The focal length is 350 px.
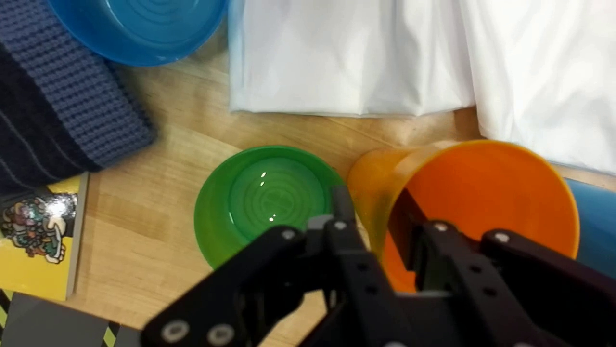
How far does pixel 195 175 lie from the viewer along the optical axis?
301 millimetres

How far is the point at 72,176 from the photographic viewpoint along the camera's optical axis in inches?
10.78

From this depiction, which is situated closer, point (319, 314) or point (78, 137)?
point (78, 137)

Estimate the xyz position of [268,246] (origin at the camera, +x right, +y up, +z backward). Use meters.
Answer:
(-0.013, -0.023, -0.111)

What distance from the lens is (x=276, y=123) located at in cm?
29.2

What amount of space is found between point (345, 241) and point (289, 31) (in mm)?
204

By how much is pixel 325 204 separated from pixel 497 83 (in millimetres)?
166

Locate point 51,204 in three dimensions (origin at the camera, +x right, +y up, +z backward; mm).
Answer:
(-213, -26, -293)

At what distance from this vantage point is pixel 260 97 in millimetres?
274

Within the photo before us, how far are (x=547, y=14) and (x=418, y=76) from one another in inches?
4.62

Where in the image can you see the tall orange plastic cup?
[481, 192]

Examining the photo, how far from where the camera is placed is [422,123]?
0.294m

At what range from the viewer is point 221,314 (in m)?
0.084

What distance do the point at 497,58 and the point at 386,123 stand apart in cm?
9.7

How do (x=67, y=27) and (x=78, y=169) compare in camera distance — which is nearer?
(x=67, y=27)

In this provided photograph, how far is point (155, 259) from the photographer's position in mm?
321

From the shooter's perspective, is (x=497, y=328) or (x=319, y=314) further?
(x=319, y=314)

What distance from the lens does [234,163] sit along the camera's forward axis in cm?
26.3
